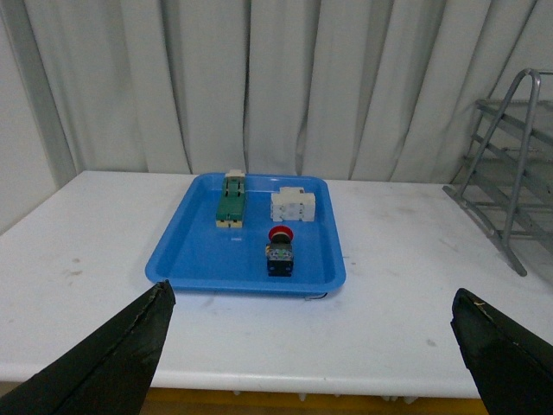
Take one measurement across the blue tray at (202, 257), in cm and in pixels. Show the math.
True span: about 26.2 cm
Opposite edges: (167, 229), (338, 238)
Apparent span = sqrt((338 - 167)^2 + (238 - 229)^2) = 171 px
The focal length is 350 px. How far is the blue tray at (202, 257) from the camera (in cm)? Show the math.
Depth = focal length * true span / apparent span = 350 * 26.2 / 171 = 53.6 cm
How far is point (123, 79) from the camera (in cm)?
64.4
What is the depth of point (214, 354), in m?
0.38
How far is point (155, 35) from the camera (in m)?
0.60
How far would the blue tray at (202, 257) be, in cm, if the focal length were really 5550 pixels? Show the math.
Depth = focal length * true span / apparent span = 5550 * 26.2 / 171 = 850.4 cm
